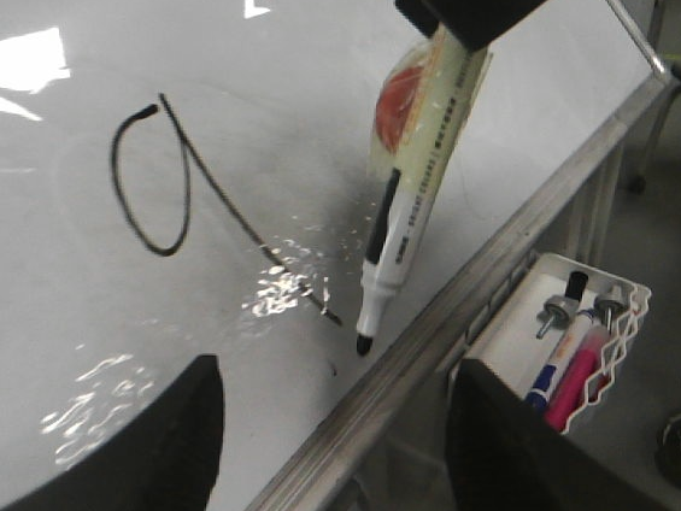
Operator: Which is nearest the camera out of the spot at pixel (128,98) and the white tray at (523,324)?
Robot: spot at pixel (128,98)
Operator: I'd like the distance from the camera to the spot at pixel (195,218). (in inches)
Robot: 9.0
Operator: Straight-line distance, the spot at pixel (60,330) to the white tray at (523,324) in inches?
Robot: 16.4
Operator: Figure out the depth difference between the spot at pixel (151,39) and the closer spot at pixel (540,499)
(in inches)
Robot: 6.6
